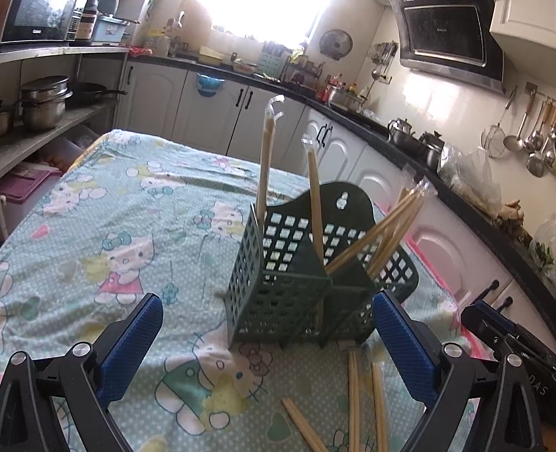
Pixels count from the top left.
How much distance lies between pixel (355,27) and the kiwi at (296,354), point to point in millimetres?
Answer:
This image doesn't seem to have a kiwi in it.
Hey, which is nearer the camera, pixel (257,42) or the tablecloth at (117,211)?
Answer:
The tablecloth at (117,211).
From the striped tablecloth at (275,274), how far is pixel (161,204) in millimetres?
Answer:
I can't see the striped tablecloth here.
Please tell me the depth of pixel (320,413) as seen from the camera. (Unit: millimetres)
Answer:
197 mm.
